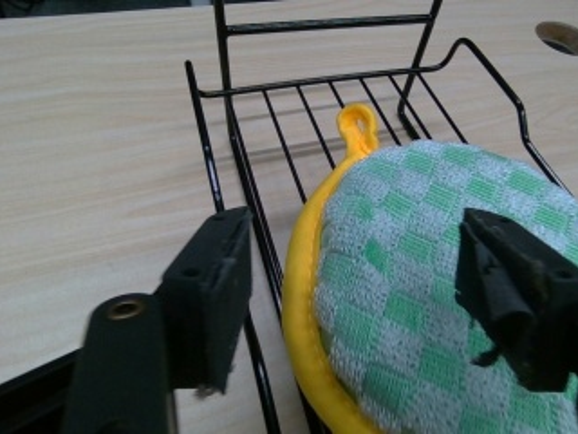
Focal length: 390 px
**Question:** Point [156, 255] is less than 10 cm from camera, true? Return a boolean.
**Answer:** False

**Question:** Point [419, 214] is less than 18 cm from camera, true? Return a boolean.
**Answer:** True

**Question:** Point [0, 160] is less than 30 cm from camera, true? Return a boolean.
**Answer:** True

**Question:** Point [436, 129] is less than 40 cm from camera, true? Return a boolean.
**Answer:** True

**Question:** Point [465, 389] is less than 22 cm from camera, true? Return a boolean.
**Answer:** True

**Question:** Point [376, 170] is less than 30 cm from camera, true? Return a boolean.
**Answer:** True

